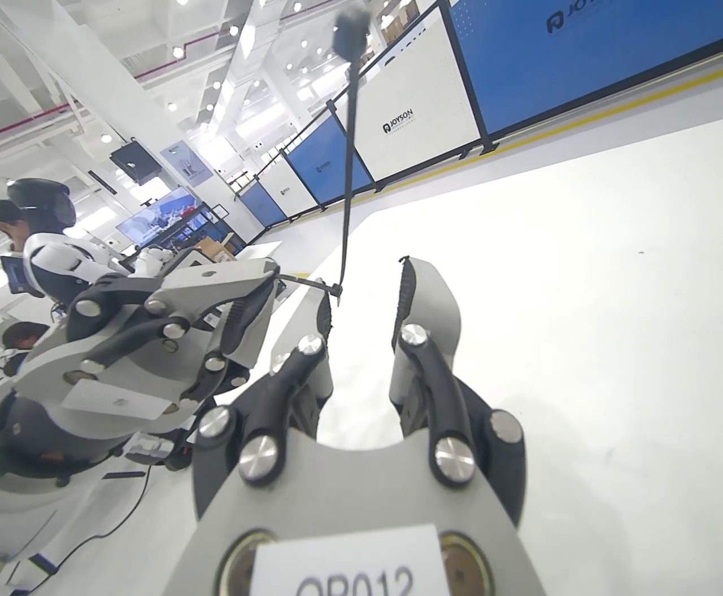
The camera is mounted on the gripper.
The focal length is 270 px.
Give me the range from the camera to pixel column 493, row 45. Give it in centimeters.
170.3
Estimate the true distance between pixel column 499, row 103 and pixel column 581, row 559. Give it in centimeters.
249.9
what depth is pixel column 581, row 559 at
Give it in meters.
0.127
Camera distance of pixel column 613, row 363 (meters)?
0.180
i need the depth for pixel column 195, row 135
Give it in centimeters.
504.8
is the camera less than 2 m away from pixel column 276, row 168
No.
